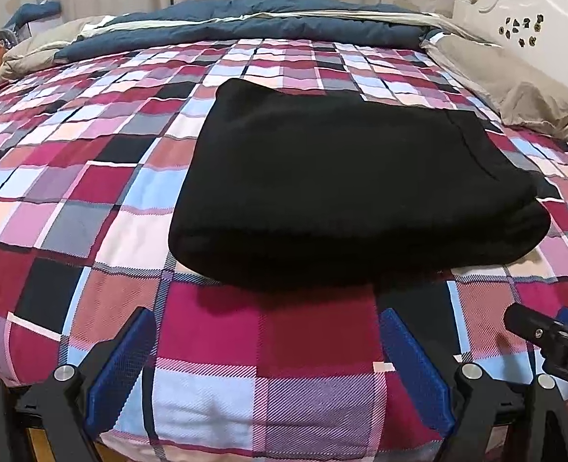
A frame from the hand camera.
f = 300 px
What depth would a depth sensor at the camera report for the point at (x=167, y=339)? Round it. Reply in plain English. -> It's about 0.16 metres away.
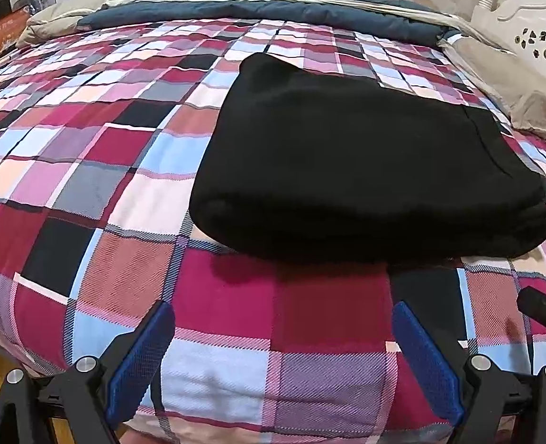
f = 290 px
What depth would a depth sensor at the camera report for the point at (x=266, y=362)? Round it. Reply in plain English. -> It's about 0.15 metres away.
